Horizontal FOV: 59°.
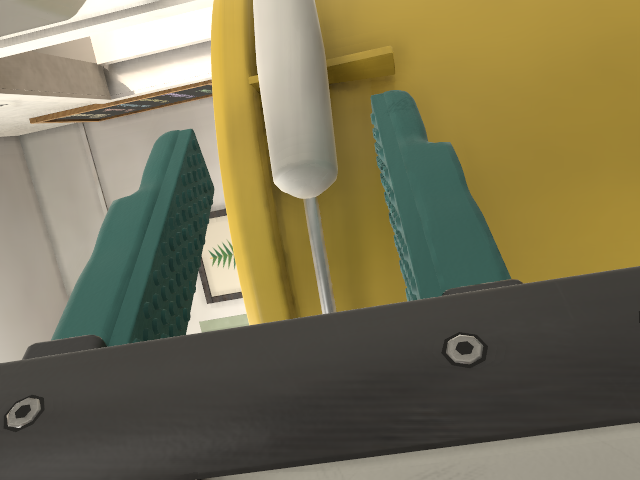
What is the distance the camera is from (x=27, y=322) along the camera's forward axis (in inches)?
111.10

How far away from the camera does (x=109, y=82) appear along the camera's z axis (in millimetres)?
2162

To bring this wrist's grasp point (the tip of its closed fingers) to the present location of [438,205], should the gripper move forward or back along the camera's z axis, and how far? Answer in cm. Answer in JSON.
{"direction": "back", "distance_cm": 5.0}

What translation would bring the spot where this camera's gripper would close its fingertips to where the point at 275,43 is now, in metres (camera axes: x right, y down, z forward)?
(-0.004, -0.030, 0.008)

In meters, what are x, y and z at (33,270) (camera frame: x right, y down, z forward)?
(-1.505, 0.160, 2.942)

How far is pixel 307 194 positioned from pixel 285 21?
0.05 metres

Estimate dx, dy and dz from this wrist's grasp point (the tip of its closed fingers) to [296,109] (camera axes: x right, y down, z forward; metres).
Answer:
(0.002, -0.009, 0.000)

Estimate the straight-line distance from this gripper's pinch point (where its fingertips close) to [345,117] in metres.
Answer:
0.03

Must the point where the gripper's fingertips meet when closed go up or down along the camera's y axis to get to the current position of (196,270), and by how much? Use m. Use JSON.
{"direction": "down", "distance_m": 0.033}

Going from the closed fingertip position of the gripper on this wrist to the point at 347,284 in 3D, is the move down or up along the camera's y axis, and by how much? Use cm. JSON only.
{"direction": "down", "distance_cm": 3.9}

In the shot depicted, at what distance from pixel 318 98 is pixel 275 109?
1.2 centimetres

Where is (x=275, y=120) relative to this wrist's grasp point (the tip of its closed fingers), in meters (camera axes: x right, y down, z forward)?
(-0.004, -0.007, 0.002)

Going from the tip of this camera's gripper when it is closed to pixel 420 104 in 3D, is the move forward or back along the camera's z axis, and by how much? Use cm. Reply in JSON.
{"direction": "forward", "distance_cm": 2.6}

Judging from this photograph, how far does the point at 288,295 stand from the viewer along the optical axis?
0.17 metres

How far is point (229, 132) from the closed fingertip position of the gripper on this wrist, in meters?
0.03

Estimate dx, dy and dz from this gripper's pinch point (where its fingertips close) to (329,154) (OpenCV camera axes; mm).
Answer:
(11, 3, 0)

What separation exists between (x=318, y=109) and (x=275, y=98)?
0.041 feet

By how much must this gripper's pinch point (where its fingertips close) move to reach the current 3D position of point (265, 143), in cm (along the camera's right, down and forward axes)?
(-0.9, -0.4, 2.5)

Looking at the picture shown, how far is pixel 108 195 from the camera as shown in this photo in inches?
119.93

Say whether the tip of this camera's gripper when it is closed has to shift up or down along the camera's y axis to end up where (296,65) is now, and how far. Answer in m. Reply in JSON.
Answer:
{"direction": "up", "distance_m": 0.023}
